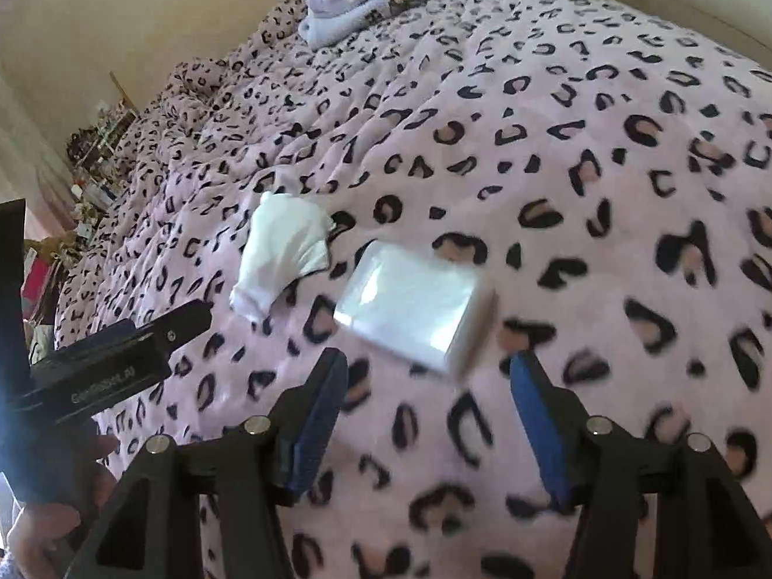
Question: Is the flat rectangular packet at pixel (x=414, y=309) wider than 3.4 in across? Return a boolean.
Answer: false

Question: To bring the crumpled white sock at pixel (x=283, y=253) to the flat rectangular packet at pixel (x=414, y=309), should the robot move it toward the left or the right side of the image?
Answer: right

